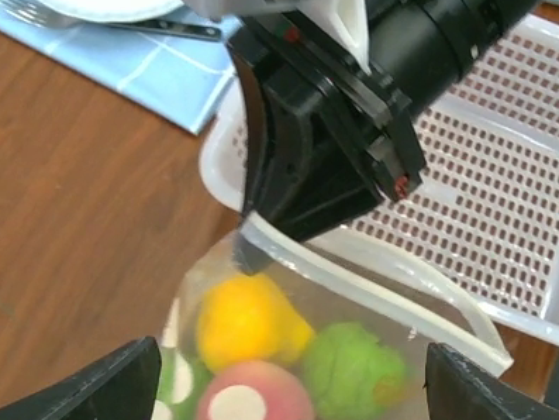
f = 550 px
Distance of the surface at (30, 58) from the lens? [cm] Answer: 56.7 centimeters
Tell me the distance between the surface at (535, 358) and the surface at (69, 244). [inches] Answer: 16.3 inches
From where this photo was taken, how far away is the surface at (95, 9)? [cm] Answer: 54.6 centimeters
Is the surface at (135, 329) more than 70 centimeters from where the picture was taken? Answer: no
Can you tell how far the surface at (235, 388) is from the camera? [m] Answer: 0.284 meters
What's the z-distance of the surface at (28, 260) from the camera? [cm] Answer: 47.9 centimeters
